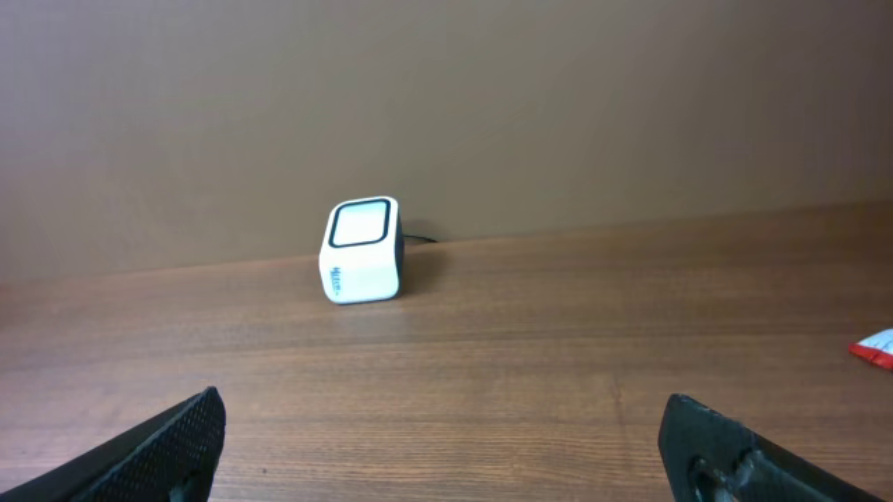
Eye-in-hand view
(1) Report the distance the red packet lies ahead of the fingertips along the gripper's heading. [m] No need to be exact.
Solution: 0.20 m
(2) How should I move, left or right, to get my gripper in line with the red packet?
Solution: right
(3) Is the scanner within a radius of 0.84 m around the gripper fingertips?
Solution: yep
